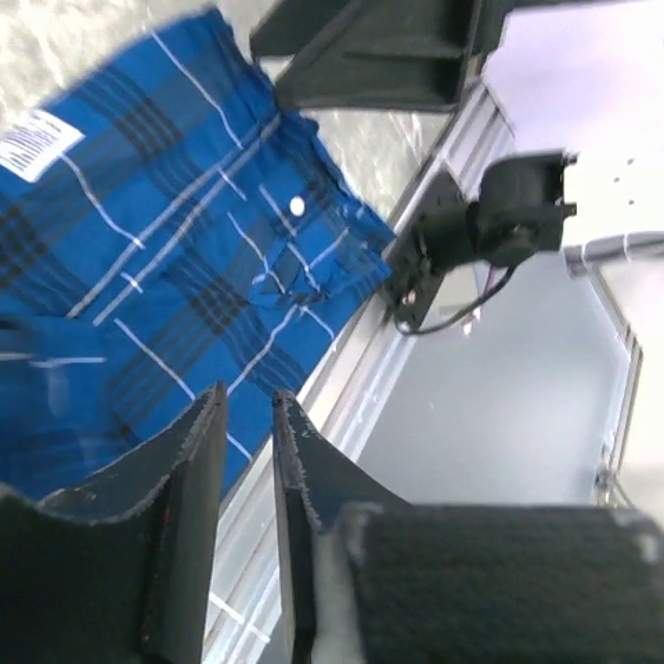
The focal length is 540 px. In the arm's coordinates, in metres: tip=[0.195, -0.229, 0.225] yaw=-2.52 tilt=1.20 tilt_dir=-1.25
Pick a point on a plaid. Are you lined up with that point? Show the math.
Plaid: at (31, 318)
Where the gripper would land if lowered straight down: (59, 424)
Offset right in the image ≈ -0.020 m
Offset up in the image ≈ 0.055 m
Image right, in the arm's axes = (cos(yaw), sin(yaw)) = (cos(-2.52), sin(-2.52)) = (-0.813, -0.582)
Image up, in the arm's axes = (-sin(yaw), cos(yaw)) = (0.582, -0.813)
Move = offset right * image right + offset up * image up = -0.020 * (-0.813, -0.582) + 0.055 * (0.582, -0.813) = (0.048, -0.033) m
Target = tip + move = (0.195, -0.229) + (0.048, -0.033) = (0.243, -0.262) m
Length of the move = sqrt(0.048^2 + (-0.033)^2) = 0.058 m
Lined up (within 0.02 m)? 0.058 >= 0.02, so no
